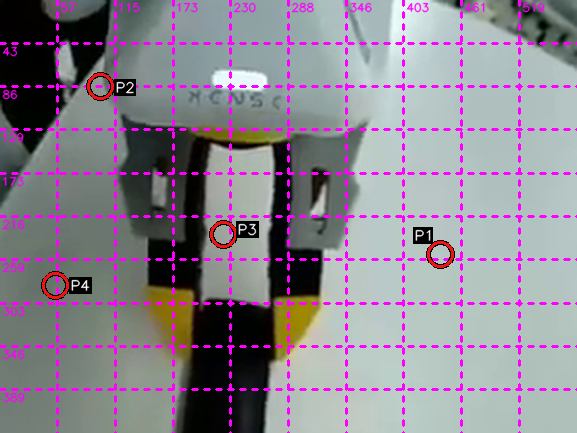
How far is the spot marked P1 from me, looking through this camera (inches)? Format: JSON {"result_in": 11.8}
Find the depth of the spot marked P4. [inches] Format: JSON {"result_in": 8.6}
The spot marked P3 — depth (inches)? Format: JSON {"result_in": 10.6}
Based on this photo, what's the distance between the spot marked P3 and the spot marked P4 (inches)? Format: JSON {"result_in": 4.2}
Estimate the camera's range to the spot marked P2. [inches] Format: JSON {"result_in": 13.1}
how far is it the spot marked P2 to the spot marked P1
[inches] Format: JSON {"result_in": 11.7}
